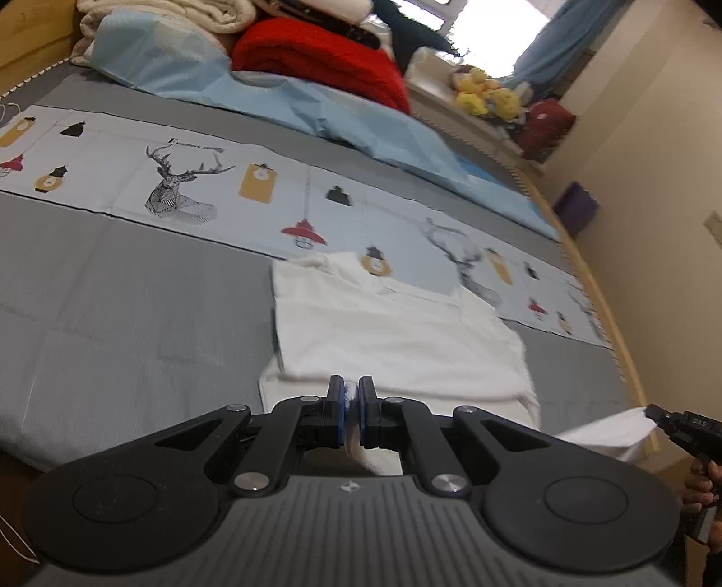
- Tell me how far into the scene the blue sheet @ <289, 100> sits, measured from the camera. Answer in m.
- 0.794 m
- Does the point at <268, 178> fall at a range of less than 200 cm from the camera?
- yes
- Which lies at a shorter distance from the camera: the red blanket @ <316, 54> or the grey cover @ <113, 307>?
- the grey cover
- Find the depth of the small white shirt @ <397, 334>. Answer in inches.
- 19.7 in
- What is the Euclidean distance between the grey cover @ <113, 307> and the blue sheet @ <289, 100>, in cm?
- 73.3 cm
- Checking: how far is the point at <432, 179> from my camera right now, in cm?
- 94.0 cm
